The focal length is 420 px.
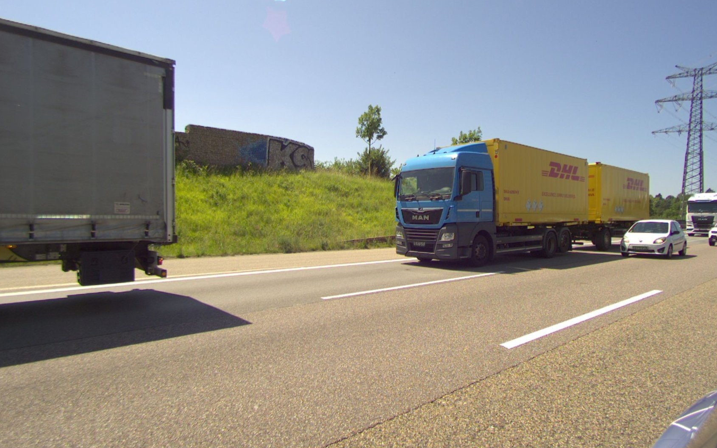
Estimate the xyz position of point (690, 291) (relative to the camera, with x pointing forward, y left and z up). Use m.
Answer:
(8.87, -6.82, -1.33)

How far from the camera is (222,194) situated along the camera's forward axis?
22549 mm

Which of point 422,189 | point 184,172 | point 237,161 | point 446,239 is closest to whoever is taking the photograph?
point 446,239

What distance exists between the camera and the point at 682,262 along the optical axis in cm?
1454

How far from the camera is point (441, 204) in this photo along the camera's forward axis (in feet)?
40.8

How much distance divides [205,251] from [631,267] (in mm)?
14936

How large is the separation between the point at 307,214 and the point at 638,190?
699 inches

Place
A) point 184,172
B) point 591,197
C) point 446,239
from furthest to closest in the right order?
point 184,172
point 591,197
point 446,239

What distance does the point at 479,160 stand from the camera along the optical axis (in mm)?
12967

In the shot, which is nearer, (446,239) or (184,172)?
(446,239)

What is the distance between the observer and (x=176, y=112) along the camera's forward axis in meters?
6.88

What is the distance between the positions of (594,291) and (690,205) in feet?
129

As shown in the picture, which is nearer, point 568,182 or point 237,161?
point 568,182

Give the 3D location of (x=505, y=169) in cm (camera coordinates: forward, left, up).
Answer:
(1375, -475, 170)

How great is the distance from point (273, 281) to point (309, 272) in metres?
1.60

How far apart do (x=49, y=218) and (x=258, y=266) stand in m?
7.02

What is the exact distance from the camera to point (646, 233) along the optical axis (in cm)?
1684

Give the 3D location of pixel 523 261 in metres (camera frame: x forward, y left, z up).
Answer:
(14.71, -5.66, -1.22)

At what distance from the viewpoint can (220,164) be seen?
25778 millimetres

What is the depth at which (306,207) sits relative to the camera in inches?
959

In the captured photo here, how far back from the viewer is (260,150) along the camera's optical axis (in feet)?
90.0

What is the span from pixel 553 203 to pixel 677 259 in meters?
4.52

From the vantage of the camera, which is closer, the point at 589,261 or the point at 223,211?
the point at 589,261
